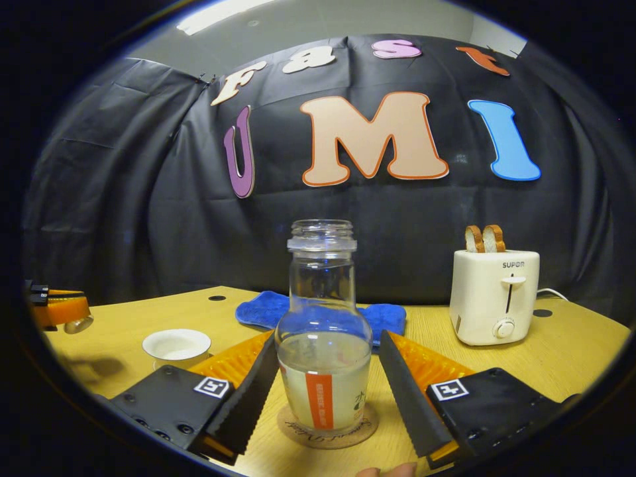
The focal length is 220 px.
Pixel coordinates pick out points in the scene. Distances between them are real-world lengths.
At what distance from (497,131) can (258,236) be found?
802mm

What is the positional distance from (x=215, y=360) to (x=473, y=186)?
1.884 ft

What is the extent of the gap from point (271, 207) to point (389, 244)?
34.7 centimetres

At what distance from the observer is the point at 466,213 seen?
405 mm

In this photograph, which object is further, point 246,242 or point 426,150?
point 246,242

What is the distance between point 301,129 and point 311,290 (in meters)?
0.59

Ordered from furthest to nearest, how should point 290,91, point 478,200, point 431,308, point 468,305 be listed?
point 290,91 → point 431,308 → point 478,200 → point 468,305

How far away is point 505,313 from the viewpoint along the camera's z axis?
0.20 metres

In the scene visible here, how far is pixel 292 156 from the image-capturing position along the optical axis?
558mm

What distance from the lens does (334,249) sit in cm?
10.6

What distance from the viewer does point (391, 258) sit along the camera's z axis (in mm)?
482

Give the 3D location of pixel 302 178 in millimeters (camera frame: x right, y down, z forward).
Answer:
(-44, -184, 548)

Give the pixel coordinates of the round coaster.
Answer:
(329, 439)

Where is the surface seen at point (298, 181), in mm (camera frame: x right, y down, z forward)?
(-56, -178, 556)

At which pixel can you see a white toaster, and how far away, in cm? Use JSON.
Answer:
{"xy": [494, 298], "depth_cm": 21.6}

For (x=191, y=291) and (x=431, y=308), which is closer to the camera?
(x=431, y=308)

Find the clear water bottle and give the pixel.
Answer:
(322,344)

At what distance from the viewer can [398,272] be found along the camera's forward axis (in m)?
0.48

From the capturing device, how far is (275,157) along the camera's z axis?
0.58 m

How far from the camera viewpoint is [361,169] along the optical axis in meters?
0.49
